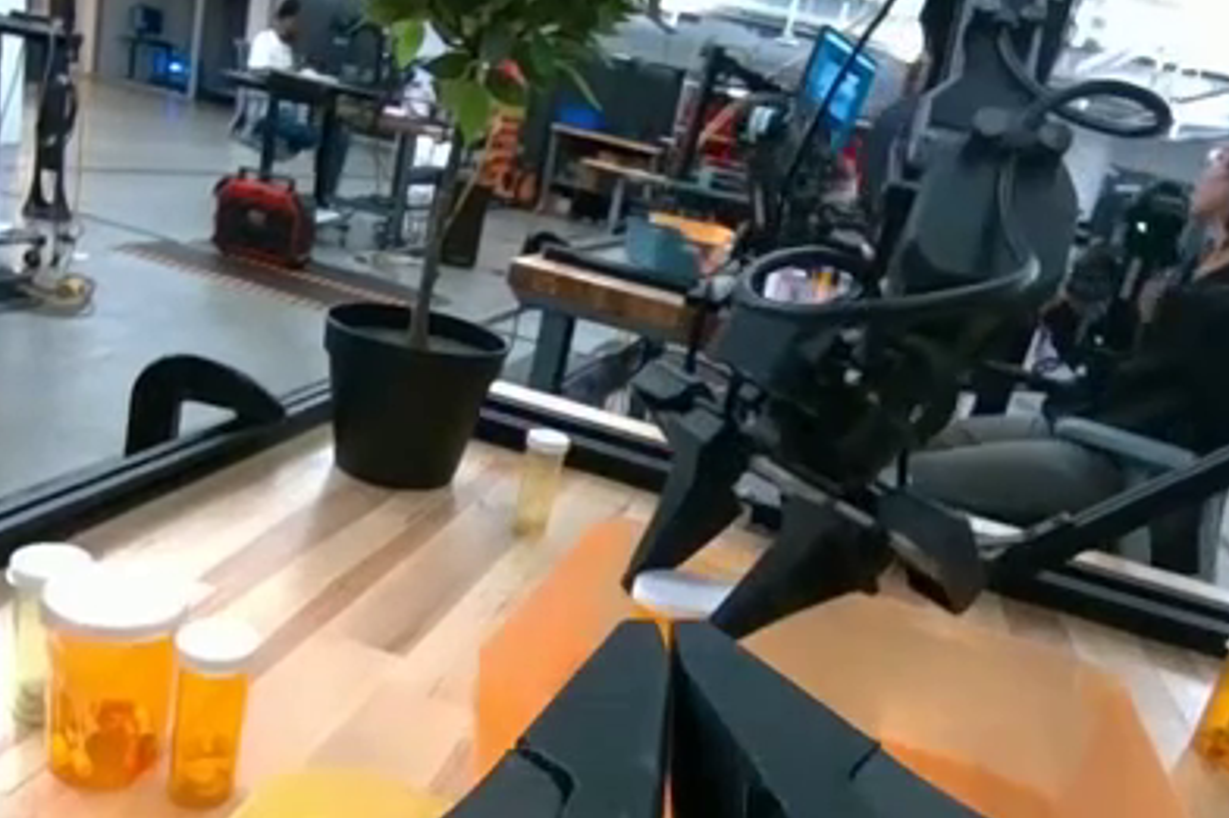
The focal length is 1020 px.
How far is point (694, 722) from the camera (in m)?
0.087
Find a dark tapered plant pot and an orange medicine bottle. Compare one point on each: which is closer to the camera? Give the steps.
Dark tapered plant pot: at (409, 390), depth: about 64.1 cm
Orange medicine bottle: at (214, 644), depth: about 34.3 cm
Comparison: 34.3 < 64.1
Closer to the camera: orange medicine bottle
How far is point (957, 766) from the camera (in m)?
0.493
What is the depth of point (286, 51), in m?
4.601
